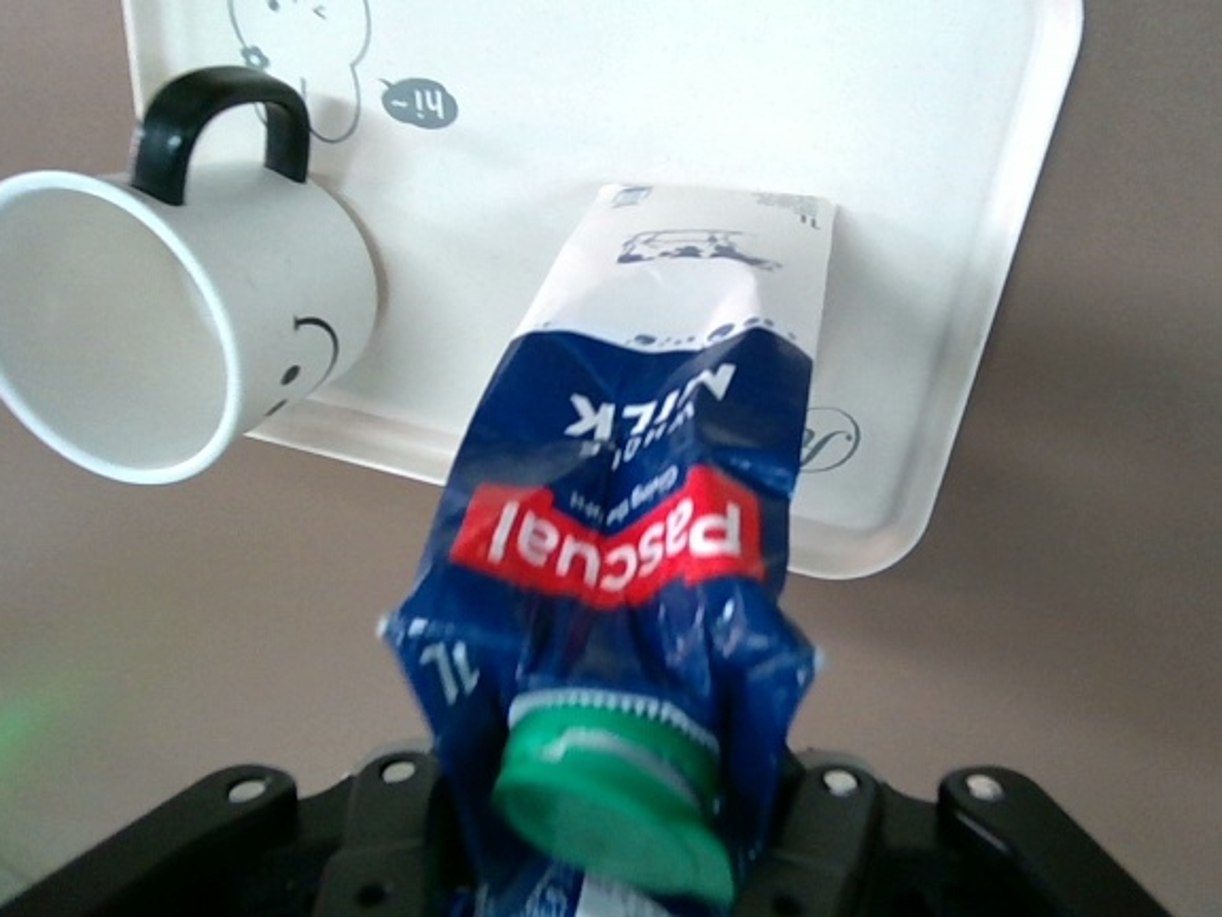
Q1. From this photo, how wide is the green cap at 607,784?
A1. 1.2 in

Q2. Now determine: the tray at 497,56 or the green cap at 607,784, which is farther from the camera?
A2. the tray

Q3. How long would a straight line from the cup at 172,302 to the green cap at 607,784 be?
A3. 10.4 in

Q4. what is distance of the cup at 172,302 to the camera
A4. 11.3 in

